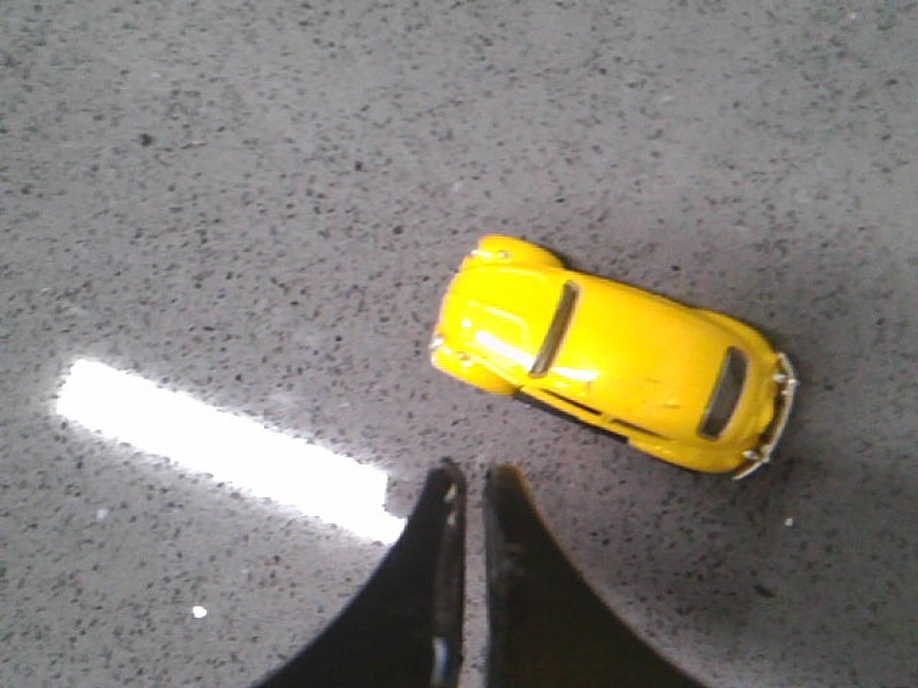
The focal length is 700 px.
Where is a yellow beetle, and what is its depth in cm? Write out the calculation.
Pixel: (680, 380)
Endpoints: (447, 292), (785, 422)
Size in the image = sqrt((785 - 447)**2 + (422 - 292)**2) = 362 px
Real size ~ 10.8 cm
Depth = focal length * real size / size in the image = 700 * 10.8 / 362 = 20.9 cm
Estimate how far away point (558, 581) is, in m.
0.080
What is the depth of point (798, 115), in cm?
23.5
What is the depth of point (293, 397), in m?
0.239
